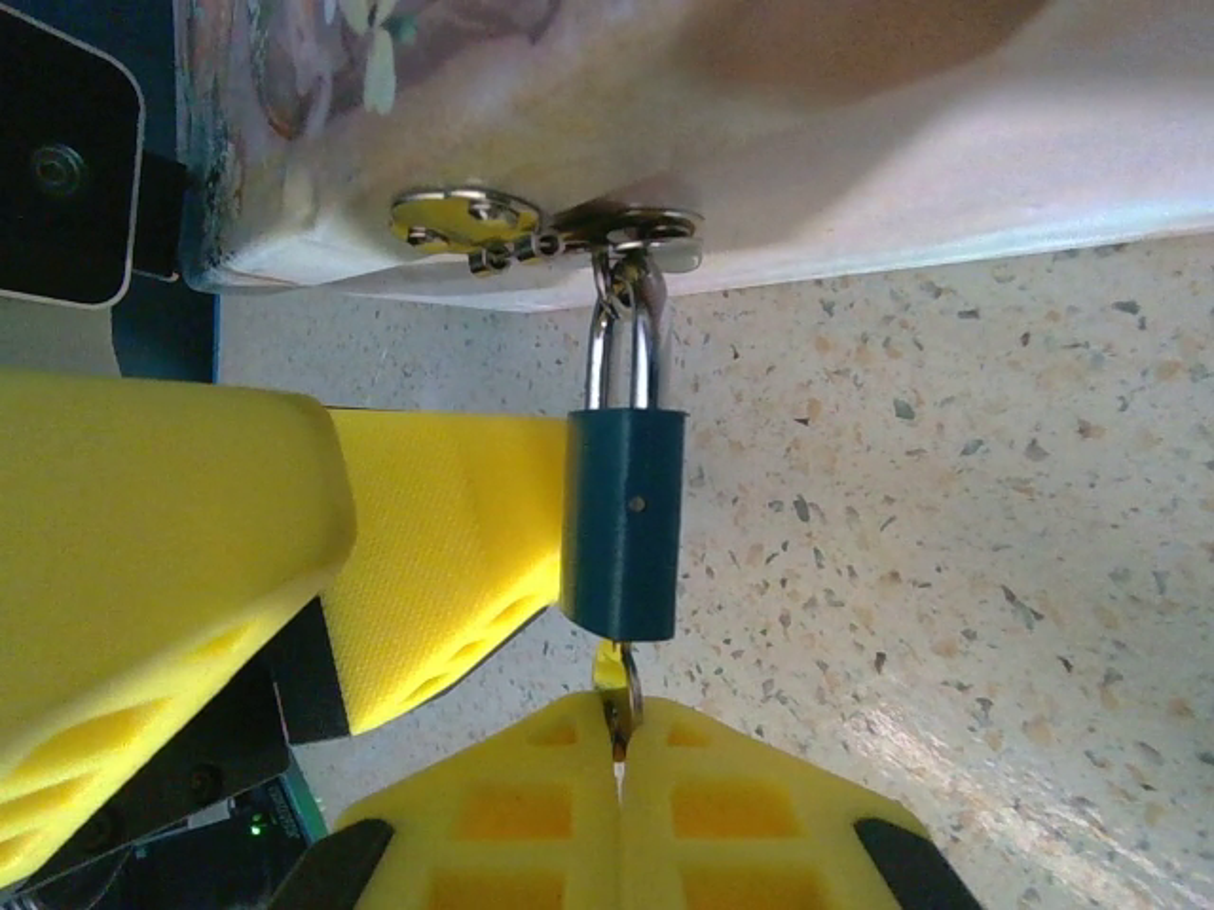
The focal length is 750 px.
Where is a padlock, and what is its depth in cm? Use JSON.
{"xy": [626, 450], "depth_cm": 8.0}
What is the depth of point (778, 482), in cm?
14.0
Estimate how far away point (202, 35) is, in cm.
12.6
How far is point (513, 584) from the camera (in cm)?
10.7
